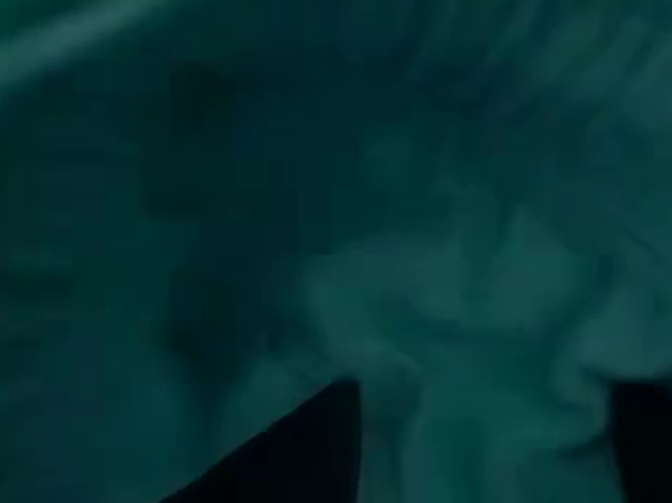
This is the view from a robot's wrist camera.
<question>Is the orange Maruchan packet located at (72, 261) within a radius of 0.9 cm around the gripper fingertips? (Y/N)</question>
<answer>This photo doesn't show any orange Maruchan packet.</answer>
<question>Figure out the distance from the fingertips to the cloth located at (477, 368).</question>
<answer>~2.1 cm</answer>
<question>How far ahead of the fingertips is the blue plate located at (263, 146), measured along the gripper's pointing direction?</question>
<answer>I can't spot any blue plate.</answer>
